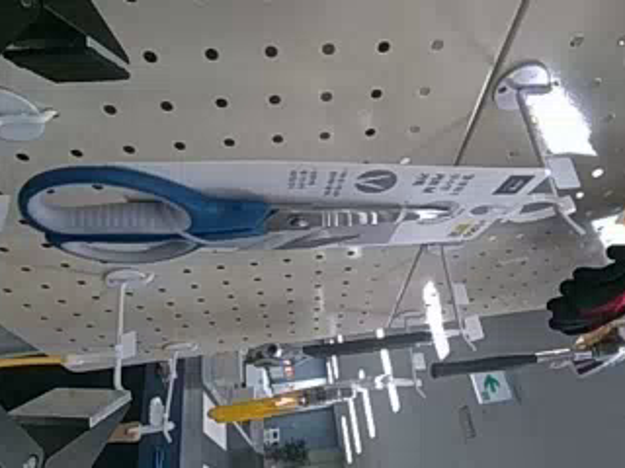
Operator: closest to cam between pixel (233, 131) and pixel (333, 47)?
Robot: Pixel (333, 47).
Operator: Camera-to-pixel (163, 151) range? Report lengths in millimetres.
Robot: Roughly 258mm.
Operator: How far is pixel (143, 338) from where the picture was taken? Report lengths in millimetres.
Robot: Roughly 482mm.
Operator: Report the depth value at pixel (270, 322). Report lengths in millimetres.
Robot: Roughly 497mm.
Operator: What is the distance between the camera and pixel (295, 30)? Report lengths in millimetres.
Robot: Roughly 204mm.
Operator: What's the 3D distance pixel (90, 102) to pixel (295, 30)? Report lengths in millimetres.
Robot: Roughly 112mm.
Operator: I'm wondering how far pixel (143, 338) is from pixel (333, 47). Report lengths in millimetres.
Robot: Roughly 395mm.
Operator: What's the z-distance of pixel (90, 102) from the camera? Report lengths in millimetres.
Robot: Roughly 225mm.
